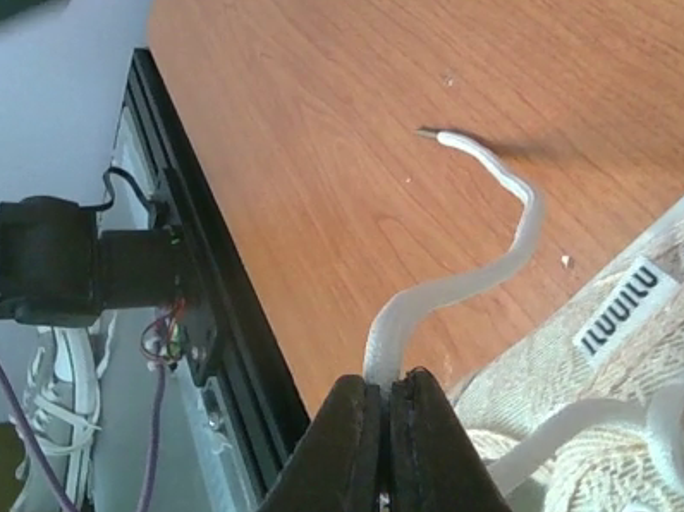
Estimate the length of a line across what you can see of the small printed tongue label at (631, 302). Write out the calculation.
Real span ≈ 2.3 cm
Endpoints: (582, 352), (663, 271)
Span in pixels = √((663 - 582)² + (352 - 271)²) = 115 px
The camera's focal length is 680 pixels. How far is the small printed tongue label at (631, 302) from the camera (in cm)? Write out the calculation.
Depth = focal length · real span / span in pixels = 680 · 2.3 / 115 = 13.6 cm
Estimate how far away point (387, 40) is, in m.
0.320
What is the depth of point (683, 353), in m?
0.125
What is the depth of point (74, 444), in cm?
81.3
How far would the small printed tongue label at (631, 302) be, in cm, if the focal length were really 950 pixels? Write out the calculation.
Depth = focal length · real span / span in pixels = 950 · 2.3 / 115 = 19.0 cm
